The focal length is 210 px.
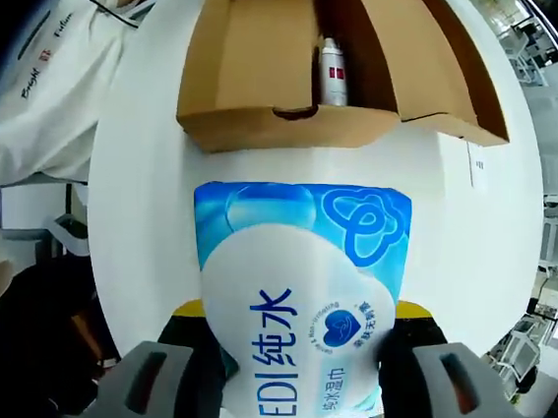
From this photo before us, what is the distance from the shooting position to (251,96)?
19.5 centimetres

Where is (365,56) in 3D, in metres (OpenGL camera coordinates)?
(0.074, 0.138, -0.136)

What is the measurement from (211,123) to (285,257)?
0.11 meters

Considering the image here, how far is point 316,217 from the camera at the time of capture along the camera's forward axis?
0.07 m

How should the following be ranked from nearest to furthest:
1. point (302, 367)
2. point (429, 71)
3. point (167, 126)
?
point (302, 367), point (429, 71), point (167, 126)

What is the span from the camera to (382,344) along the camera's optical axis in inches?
2.35

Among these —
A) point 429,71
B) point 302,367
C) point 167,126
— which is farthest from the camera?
point 167,126

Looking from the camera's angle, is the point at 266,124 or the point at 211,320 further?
the point at 266,124

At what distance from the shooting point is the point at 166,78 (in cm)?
19.8

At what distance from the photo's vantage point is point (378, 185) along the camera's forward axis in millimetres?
211

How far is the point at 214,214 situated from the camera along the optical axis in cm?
7.5

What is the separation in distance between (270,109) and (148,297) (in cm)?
24.4

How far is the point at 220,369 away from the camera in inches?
2.47

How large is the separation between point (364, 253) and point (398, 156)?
0.20 m

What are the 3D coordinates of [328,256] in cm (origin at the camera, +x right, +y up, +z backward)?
(1.5, -1.5, -6.2)

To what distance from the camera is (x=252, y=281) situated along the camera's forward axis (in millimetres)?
61

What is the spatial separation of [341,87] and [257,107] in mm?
113

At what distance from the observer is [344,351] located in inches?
2.35

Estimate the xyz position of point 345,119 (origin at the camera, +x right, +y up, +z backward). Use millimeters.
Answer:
(45, 61, -127)

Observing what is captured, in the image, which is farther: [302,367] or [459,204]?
[459,204]

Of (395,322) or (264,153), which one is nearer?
(395,322)

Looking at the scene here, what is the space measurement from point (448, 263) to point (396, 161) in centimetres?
17.1

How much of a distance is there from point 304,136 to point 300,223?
0.12 m
